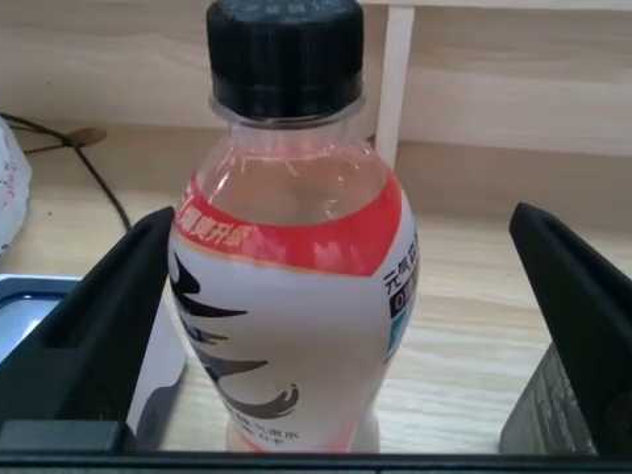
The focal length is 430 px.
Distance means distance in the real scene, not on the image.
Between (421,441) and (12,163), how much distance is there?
0.354 meters

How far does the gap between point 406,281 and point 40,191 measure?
0.429 m

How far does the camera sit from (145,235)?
107 millimetres

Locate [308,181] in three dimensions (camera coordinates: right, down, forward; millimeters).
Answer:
(-1, -11, 83)

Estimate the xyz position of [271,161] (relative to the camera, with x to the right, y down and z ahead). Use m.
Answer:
(-0.008, -0.014, 0.082)

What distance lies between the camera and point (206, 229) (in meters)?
0.090

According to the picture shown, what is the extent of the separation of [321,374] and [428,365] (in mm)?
187

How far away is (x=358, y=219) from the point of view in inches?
3.45

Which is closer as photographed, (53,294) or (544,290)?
(544,290)

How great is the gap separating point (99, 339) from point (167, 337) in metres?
0.165

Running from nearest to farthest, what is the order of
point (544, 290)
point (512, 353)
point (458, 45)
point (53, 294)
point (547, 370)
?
1. point (544, 290)
2. point (547, 370)
3. point (53, 294)
4. point (512, 353)
5. point (458, 45)

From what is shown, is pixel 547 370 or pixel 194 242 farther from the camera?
pixel 547 370

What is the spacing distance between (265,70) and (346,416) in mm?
95

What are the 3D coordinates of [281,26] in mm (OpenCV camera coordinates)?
(-5, -31, 63)

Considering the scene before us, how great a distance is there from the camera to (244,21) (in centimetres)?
6.4

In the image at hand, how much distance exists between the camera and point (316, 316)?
8.9 cm

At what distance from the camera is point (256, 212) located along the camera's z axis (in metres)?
0.085

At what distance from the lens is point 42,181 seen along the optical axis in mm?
427

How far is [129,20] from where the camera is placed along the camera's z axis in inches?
17.18

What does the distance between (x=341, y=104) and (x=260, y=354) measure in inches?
2.19

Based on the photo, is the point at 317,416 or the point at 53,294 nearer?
the point at 317,416

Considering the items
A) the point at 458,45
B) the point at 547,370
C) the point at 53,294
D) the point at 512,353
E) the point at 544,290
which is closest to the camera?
the point at 544,290

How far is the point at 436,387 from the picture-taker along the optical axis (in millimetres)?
255
